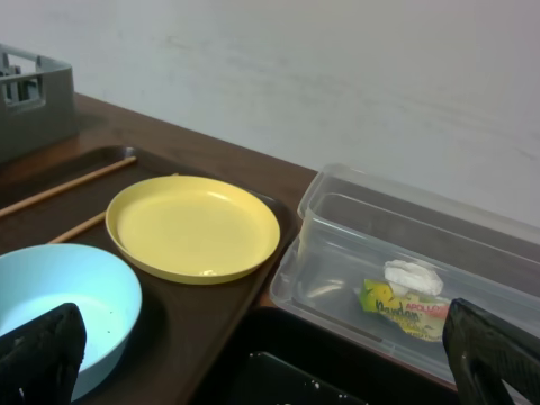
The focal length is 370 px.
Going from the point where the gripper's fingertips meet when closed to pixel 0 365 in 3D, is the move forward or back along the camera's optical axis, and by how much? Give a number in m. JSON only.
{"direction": "back", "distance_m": 0.028}

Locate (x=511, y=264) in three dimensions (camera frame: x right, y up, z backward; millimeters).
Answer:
(242, -63, -373)

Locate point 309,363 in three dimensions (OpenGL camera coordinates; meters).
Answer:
(0.030, -0.124, -0.281)

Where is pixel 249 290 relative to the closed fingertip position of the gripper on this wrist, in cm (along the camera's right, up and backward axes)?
(-1.6, -4.8, -24.6)

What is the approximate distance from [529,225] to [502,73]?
0.217m

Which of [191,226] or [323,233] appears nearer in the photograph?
[323,233]

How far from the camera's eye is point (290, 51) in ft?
1.827

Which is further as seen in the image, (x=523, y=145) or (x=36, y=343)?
(x=523, y=145)

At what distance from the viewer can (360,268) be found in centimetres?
34.6

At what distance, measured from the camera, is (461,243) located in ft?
1.236

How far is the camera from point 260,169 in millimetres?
583

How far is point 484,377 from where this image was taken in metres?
0.078

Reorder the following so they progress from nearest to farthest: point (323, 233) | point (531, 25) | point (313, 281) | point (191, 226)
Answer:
1. point (323, 233)
2. point (313, 281)
3. point (191, 226)
4. point (531, 25)

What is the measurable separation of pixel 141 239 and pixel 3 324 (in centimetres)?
14.2

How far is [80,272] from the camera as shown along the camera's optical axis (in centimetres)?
27.8

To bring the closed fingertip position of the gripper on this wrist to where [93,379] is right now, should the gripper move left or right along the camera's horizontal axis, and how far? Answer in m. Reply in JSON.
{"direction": "left", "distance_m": 0.104}

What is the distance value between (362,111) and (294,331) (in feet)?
1.223

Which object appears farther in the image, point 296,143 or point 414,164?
point 296,143

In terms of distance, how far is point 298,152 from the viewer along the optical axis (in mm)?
618

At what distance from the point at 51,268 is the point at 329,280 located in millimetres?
240

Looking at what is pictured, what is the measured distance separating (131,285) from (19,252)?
0.084 meters

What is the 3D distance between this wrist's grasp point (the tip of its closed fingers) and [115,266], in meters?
0.213

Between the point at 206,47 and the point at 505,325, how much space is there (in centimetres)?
60.9

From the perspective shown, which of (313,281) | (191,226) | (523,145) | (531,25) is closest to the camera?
(313,281)

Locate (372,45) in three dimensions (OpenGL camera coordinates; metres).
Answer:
(0.145, 0.222, -0.519)

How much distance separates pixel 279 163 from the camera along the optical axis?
2.020 ft

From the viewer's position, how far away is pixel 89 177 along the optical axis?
448 millimetres
